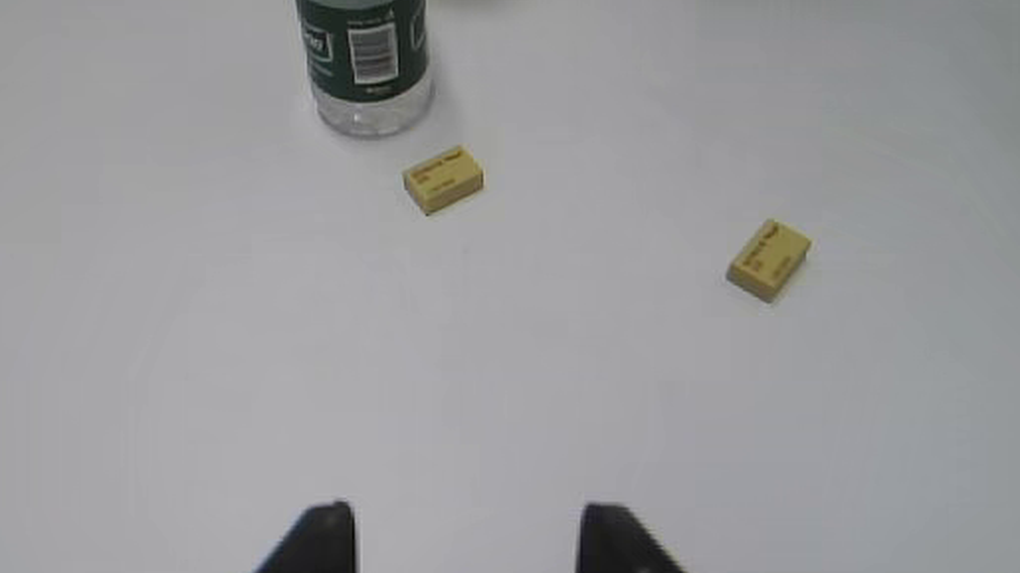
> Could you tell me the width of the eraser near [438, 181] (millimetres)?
Approximately 22 mm
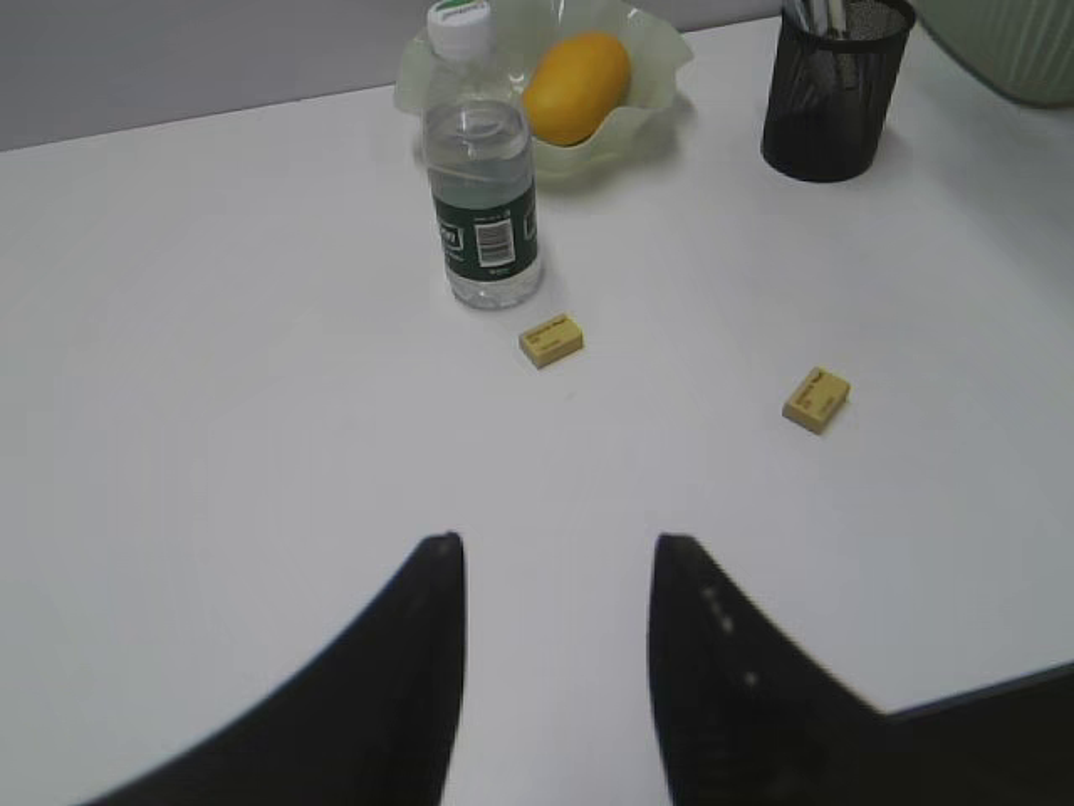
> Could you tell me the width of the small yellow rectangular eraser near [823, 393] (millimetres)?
Approximately 22 mm
